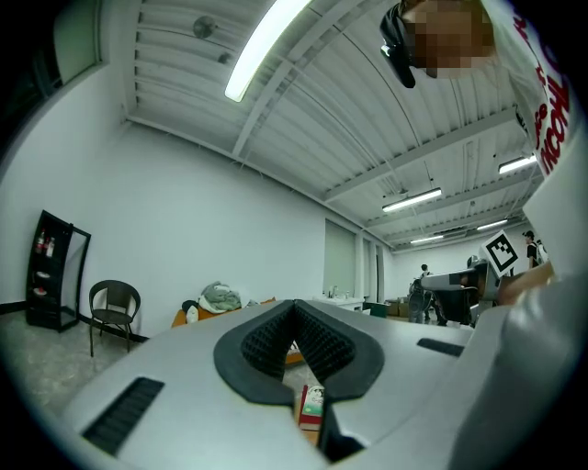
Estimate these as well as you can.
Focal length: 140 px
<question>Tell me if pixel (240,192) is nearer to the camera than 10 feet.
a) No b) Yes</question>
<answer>b) Yes</answer>
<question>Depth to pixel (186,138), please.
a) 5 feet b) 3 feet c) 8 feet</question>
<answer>a) 5 feet</answer>
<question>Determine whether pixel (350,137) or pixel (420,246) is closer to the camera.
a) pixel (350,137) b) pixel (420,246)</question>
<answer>a) pixel (350,137)</answer>
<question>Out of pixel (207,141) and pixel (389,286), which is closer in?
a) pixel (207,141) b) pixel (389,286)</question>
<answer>a) pixel (207,141)</answer>
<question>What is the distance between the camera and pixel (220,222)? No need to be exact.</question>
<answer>6 feet</answer>
